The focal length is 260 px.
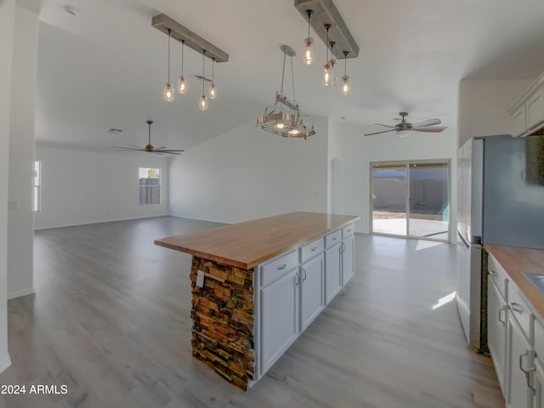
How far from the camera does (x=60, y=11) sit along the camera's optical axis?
2.71m

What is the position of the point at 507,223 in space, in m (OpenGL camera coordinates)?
(1.80, -0.15, -1.99)

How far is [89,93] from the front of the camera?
475 cm

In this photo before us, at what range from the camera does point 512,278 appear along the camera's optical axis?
141 centimetres

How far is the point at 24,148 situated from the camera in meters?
3.10

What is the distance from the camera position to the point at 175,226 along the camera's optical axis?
835 cm

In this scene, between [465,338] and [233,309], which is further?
[465,338]

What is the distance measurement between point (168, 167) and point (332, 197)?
280 inches

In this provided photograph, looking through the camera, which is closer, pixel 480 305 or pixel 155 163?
pixel 480 305

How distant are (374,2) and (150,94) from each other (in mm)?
4483

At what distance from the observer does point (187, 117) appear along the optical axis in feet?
22.0

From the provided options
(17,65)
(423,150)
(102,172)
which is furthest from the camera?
(102,172)

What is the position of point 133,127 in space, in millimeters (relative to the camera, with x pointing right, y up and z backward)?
(-3628, 1986, -6809)

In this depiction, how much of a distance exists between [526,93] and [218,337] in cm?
272

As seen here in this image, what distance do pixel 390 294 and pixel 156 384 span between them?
2.69 m

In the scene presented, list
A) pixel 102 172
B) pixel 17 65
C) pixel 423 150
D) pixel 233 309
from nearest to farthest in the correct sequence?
1. pixel 233 309
2. pixel 17 65
3. pixel 423 150
4. pixel 102 172

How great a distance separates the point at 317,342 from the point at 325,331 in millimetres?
213

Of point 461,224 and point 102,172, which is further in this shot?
point 102,172

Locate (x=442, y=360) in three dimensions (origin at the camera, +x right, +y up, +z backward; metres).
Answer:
(1.32, -1.22, -2.03)

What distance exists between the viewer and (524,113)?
6.14ft

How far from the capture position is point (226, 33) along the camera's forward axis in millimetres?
2750

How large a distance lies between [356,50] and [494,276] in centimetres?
229

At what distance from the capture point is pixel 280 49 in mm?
2922
